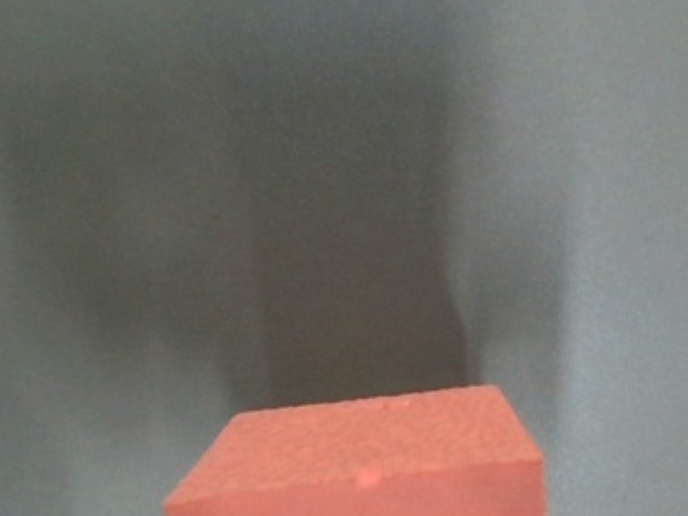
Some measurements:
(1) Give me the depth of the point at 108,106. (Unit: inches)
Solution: 8.2 in from the camera.
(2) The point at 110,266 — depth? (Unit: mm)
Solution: The camera is 212 mm from the point at 110,266.
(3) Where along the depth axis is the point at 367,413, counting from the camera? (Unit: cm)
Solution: I'd estimate 16.2 cm.
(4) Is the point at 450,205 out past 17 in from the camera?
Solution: no
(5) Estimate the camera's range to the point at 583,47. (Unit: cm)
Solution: About 20.3 cm.
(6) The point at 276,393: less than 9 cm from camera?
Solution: no
